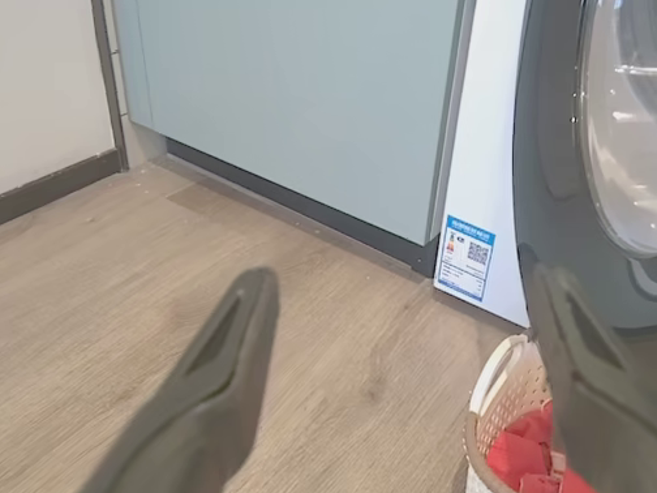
1. Check which of the surface at column 248, row 219 and the surface at column 445, row 184 is farther from the camera. Reply in plain English.
Of the two, the surface at column 248, row 219 and the surface at column 445, row 184, the farther is the surface at column 248, row 219.
2. Is the camera closer to the surface at column 330, row 218 than to the surface at column 389, row 390? (yes/no)
No
3. Next: the surface at column 166, row 12 or the surface at column 386, row 95, which is closer to the camera? Reply in plain English.
Comparing the surface at column 166, row 12 with the surface at column 386, row 95, the nearer to the camera is the surface at column 386, row 95.
4. What's the depth to the surface at column 323, row 388 (mm)? Reply in plain English.
From where the picture was taken, the surface at column 323, row 388 is about 767 mm away.
5. I'd like to know the distance between the surface at column 445, row 184 and the surface at column 323, row 388. Use mm. Reply in plain English.
distance from the surface at column 445, row 184 to the surface at column 323, row 388 is roughly 279 mm
